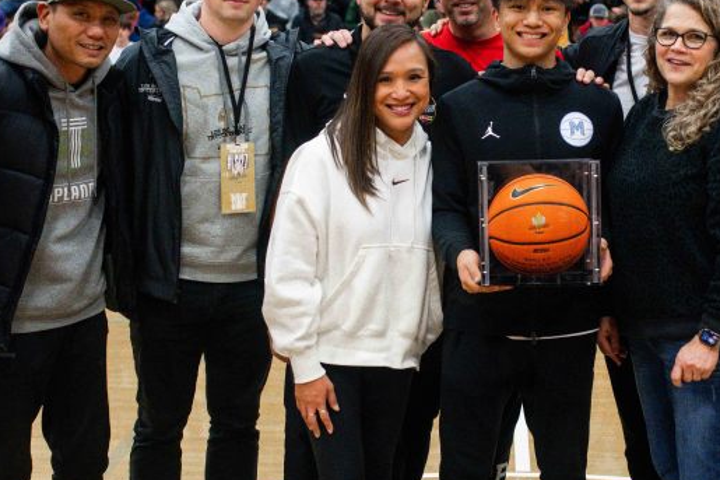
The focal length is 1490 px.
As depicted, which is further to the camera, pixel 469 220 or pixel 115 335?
pixel 115 335

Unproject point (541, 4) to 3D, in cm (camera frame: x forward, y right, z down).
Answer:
(355, 44, -56)

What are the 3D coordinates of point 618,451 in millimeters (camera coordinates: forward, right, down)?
(5653, 996, 814)

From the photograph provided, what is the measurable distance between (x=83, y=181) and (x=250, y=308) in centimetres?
56

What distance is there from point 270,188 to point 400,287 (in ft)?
1.61

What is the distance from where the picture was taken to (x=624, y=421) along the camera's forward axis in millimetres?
3986

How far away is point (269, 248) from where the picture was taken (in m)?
3.72

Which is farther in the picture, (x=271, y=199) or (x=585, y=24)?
(x=585, y=24)

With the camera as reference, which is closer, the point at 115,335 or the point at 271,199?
the point at 271,199

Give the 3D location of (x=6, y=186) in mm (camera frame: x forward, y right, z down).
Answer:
(3611, -834, -125)

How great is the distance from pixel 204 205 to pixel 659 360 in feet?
4.07

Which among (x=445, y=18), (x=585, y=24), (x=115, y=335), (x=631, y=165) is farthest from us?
(x=585, y=24)

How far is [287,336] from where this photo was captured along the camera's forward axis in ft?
12.0

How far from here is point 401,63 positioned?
3.62 meters

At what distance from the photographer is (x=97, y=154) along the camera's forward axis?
3.81m

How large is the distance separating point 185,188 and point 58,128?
377mm

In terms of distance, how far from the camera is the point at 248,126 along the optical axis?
12.9ft

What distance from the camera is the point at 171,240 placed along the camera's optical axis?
3836mm

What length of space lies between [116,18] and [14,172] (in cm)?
46

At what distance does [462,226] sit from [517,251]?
0.26 m

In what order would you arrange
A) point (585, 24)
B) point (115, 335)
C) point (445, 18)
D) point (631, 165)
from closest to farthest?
point (631, 165), point (445, 18), point (115, 335), point (585, 24)

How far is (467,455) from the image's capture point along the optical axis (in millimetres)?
3710

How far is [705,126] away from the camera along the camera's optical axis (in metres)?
3.41
